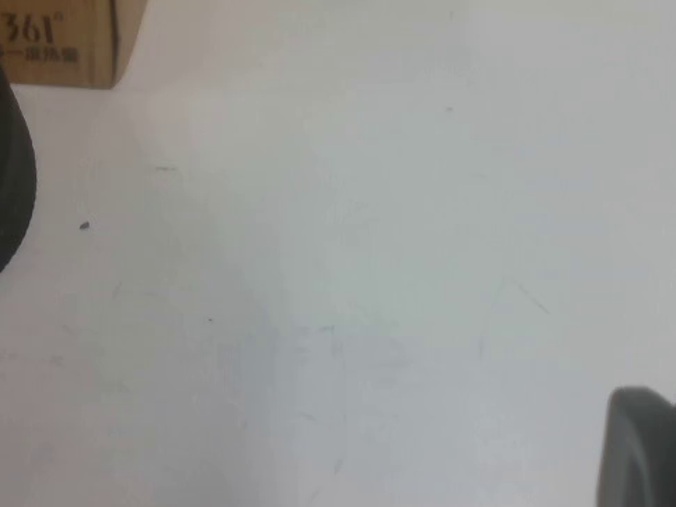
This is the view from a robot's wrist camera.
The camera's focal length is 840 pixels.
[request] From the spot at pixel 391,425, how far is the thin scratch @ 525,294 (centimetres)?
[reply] 7.8 cm.
